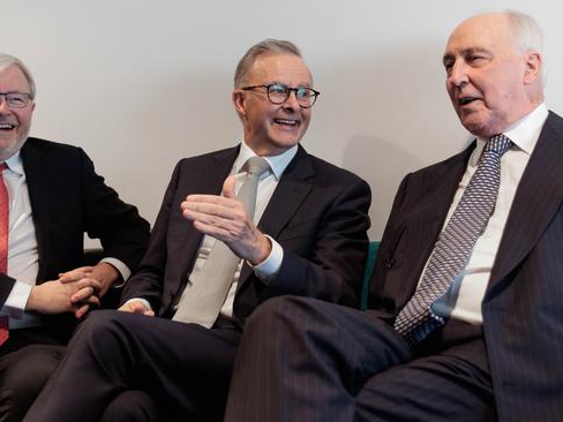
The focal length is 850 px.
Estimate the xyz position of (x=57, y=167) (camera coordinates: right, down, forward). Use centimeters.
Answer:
(-72, -14, 269)

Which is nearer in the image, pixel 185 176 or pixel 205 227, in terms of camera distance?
pixel 205 227

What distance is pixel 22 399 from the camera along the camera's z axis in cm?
214

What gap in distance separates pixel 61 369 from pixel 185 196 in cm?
77

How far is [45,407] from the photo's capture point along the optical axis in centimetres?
187

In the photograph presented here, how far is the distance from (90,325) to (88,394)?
0.16 metres

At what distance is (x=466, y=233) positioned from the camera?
2.06 m

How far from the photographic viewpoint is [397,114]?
109 inches

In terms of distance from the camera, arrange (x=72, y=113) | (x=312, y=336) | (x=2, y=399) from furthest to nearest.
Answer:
(x=72, y=113), (x=2, y=399), (x=312, y=336)

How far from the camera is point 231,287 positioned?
235 centimetres

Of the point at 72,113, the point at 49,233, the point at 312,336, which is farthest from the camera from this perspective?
the point at 72,113

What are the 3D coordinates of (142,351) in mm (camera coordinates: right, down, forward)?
(-326, 328, 1976)

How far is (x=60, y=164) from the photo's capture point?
2703mm

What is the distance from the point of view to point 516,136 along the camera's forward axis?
216 cm

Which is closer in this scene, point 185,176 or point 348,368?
point 348,368

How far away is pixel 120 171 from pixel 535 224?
1.70 meters

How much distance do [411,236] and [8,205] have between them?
1225 millimetres

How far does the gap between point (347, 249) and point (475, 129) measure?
1.54 feet

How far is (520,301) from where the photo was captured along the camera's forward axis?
1862 millimetres

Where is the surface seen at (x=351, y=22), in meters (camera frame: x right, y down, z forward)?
(0.23, -0.63, 2.82)

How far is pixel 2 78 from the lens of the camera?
8.52 feet

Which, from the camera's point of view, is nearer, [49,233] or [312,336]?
[312,336]

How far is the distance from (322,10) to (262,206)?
0.80m
